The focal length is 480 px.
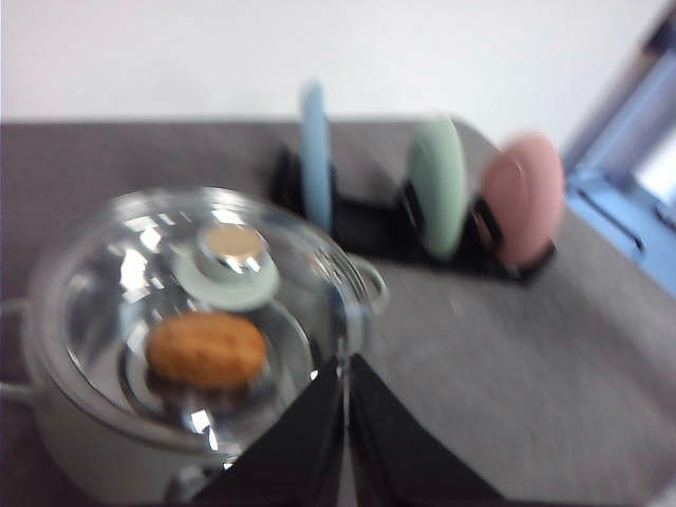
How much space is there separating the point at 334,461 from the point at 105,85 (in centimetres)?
72.1

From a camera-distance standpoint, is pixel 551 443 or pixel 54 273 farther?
pixel 551 443

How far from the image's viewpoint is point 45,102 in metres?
0.648

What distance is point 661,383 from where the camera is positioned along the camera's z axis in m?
0.689

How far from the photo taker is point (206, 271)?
1.057 ft

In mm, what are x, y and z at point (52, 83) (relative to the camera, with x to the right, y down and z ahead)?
(-394, -223, 634)

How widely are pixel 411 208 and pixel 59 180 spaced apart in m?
0.455

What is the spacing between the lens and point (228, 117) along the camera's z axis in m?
0.826

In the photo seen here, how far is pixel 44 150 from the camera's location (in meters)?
0.615

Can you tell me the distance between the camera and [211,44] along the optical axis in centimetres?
71.7

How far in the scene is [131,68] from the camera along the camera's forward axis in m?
0.676

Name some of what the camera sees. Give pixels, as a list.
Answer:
- glass lid (191, 290)

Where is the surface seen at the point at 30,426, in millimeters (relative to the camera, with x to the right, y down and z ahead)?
(-257, 139, 383)

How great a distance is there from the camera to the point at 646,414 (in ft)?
2.078

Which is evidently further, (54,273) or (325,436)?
(54,273)

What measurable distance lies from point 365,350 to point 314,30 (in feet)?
2.011

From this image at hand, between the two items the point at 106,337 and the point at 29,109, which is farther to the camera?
the point at 29,109

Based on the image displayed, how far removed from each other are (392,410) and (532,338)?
2.055 feet
